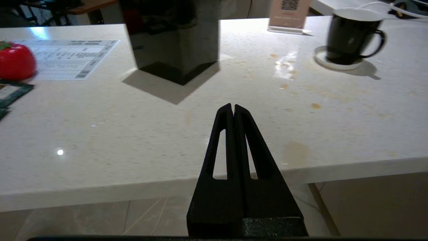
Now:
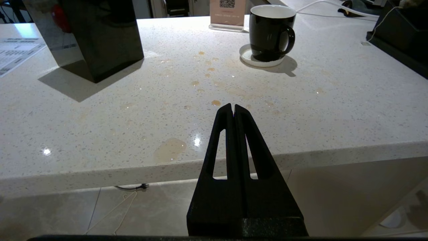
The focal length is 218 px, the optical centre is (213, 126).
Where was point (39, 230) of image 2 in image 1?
[75, 232]
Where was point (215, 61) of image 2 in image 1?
[291, 63]
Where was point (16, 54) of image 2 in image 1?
[87, 56]
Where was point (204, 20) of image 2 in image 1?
[260, 23]
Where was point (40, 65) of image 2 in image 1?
[117, 67]
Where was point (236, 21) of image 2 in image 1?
[296, 24]
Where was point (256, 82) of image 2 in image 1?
[345, 85]
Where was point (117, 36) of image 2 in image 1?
[206, 38]
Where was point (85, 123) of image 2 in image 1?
[193, 126]
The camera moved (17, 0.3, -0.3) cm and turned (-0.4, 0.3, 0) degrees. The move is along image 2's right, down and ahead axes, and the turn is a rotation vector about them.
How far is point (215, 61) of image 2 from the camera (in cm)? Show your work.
In image 1: (291, 63)
Lens distortion: small
With the camera's turn undone = (291, 63) rotated by (0.4, -0.3, 0) degrees = (290, 61)
Disparity in x = 290 - 215 = 75 px
Pixels from centre = 290 - 213 = 77 px
Depth = (focal length · move right - pixels from centre · move ahead) / disparity = (218 · 17 - 77 · (-0.3)) / 75 = (3706 - (-23.1)) / 75 = 3729.1 / 75 = 49.7 cm
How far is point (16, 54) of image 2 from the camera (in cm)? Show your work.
In image 1: (87, 56)
Lens distortion: small
With the camera's turn undone = (87, 56) rotated by (0.4, -0.3, 0) degrees = (85, 54)
Disparity in x = 85 - 16 = 69 px
Pixels from centre = 85 - 213 = -128 px
Depth = (focal length · move right - pixels from centre · move ahead) / disparity = (218 · 17 - (-128) · (-0.3)) / 69 = (3706 - 38.4) / 69 = 3667.6 / 69 = 53.2 cm
